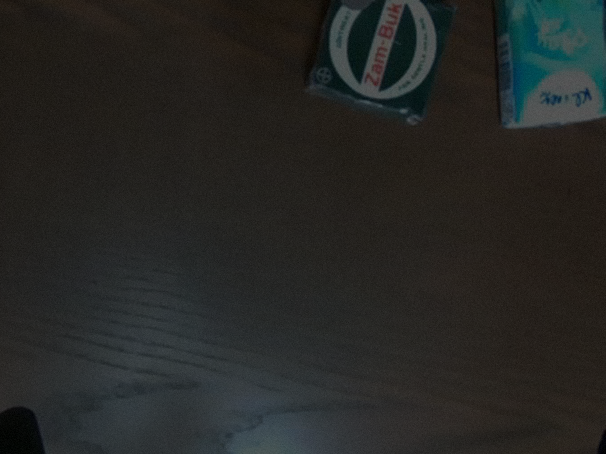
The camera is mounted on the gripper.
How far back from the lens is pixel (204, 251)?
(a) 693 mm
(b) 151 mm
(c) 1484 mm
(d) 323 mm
(d)
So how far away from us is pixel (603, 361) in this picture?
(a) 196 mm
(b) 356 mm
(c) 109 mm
(b)
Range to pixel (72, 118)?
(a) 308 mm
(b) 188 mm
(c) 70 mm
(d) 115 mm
(a)
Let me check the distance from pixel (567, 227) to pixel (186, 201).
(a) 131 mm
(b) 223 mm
(b)
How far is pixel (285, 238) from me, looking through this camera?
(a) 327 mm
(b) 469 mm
(a)
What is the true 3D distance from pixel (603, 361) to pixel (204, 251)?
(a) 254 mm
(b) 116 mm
(a)
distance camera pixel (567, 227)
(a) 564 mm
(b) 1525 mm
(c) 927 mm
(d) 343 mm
(d)
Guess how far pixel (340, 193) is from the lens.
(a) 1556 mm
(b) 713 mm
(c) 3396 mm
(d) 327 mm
(d)
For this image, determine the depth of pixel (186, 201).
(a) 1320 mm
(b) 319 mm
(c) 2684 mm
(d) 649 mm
(b)
